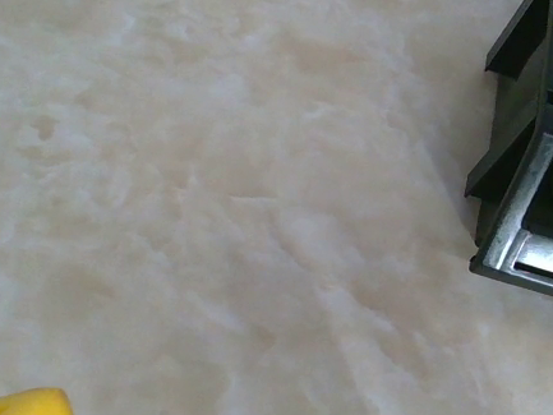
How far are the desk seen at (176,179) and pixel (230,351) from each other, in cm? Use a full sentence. Pixel (230,351) lies at a distance from the desk seen at (176,179) of about 8.7 centimeters.
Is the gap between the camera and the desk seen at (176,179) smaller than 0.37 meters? Yes
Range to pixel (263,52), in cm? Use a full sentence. Relative to the camera, pixel (263,52) sits at a depth of 29.0 centimeters.
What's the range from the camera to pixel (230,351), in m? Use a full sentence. From the viewpoint of this photo, pixel (230,351) is 0.213 meters away.
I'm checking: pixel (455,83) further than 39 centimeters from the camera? No
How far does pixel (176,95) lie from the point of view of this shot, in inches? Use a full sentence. The depth of pixel (176,95) is 10.7 inches.
